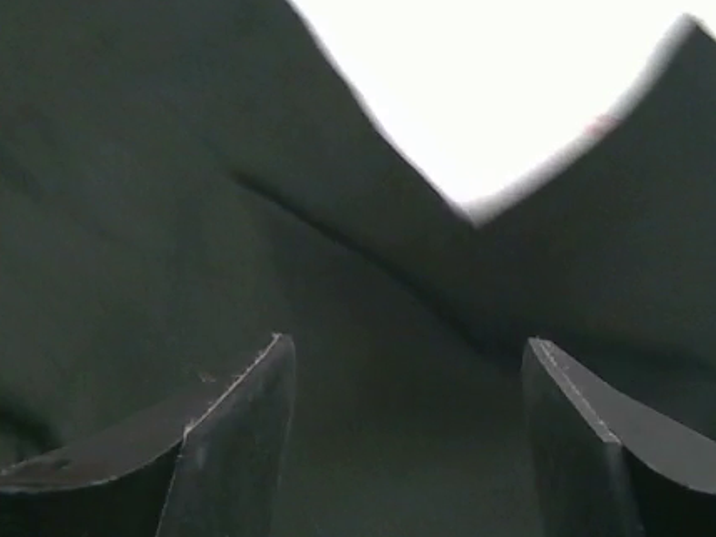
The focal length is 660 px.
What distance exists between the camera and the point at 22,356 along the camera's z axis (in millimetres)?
223

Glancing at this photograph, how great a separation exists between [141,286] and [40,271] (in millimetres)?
32

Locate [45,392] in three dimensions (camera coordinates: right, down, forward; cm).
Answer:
(-10.2, 4.1, 22.3)

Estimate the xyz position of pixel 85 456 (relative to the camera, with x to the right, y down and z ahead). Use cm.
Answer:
(-3.3, 2.3, 8.2)

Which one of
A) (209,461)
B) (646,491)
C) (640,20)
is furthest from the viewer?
(640,20)

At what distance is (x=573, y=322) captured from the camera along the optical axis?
8.33 inches

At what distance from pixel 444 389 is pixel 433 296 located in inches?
1.24

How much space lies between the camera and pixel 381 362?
0.217 m

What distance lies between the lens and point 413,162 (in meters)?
0.212

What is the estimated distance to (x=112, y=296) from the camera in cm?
22.1

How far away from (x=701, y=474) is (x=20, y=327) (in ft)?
0.698

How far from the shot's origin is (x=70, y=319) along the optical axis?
8.72 inches

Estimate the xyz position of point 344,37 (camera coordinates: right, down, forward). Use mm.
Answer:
(-4, -74, 211)

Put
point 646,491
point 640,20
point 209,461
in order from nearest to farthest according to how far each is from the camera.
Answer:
point 646,491 → point 209,461 → point 640,20

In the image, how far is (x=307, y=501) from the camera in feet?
0.722

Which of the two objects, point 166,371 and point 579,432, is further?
point 166,371

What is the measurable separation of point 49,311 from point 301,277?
0.083 m

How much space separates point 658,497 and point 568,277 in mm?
153

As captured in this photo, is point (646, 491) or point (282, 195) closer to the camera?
point (646, 491)

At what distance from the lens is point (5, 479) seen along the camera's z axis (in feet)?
0.221

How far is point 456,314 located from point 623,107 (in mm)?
87

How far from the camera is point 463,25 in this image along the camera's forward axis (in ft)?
0.688
